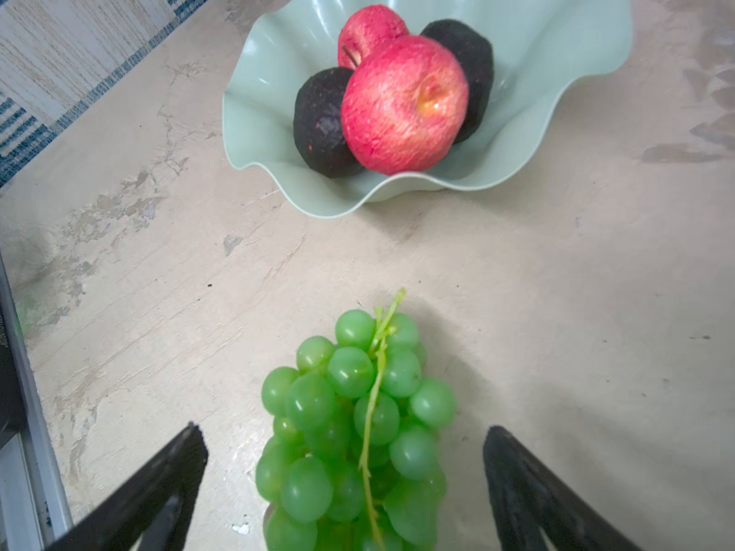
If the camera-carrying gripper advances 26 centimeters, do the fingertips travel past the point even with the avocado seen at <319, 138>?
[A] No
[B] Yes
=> B
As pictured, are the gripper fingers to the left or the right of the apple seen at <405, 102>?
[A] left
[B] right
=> A
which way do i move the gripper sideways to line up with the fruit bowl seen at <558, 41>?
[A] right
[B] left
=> A
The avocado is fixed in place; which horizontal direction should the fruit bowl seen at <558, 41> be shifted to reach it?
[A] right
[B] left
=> B
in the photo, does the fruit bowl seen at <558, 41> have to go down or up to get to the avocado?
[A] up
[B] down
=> B
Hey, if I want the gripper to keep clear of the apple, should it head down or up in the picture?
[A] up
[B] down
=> B
